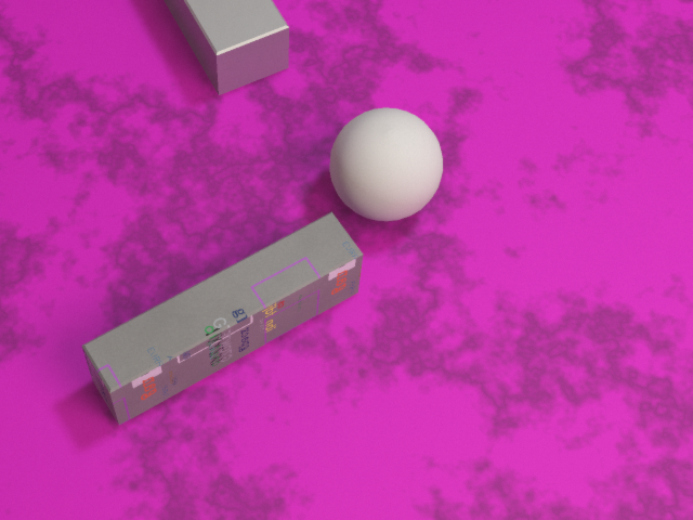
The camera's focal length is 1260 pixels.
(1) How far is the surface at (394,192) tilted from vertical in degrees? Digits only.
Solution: 28
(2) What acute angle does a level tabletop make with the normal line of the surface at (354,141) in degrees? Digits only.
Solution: 52
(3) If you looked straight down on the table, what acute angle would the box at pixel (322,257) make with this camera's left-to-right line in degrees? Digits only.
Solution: 33
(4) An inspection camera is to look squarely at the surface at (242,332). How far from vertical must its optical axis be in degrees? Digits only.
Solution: 90
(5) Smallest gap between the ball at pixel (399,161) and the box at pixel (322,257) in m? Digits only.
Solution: 0.012
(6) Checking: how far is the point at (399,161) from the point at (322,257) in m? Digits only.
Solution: 0.042
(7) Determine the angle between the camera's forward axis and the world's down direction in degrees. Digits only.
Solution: 29
